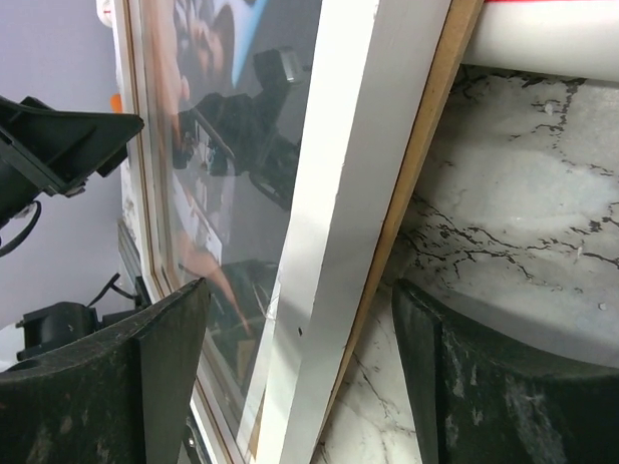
**What's the distance to point (616, 11) from the camera position? (in cm) Return JSON.**
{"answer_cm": 6.5}

**How far back from the lens is point (490, 199)? (in cm) Return JSON.**
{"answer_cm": 11.7}

**What distance is there between point (616, 11) and point (393, 428)? (in cm) Return JSON.**
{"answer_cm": 15.6}

